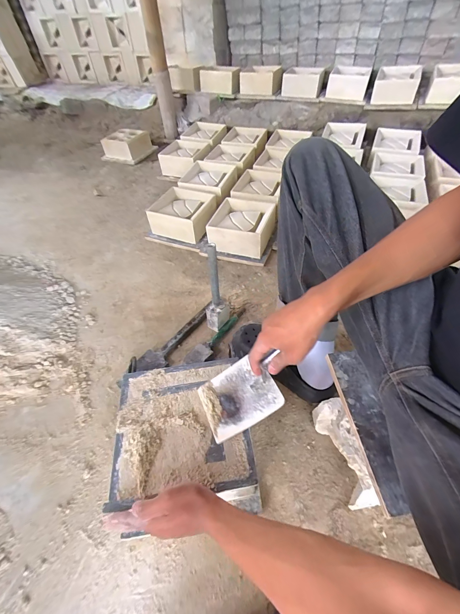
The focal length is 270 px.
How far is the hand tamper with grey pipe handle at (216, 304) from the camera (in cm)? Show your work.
Endpoints: (214, 244), (214, 331)
Physical size ≈ 22.4 cm
Apparent size = 331 - 244 = 87 px
Depth = focal length * physical size / apparent size = 270 * 22.4 / 87 = 69.5 cm
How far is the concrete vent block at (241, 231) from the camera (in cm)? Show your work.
Endpoints: (205, 228), (275, 228)
Physical size ≈ 26.0 cm
Apparent size = 275 - 205 = 70 px
Depth = focal length * physical size / apparent size = 270 * 26.0 / 70 = 100.3 cm
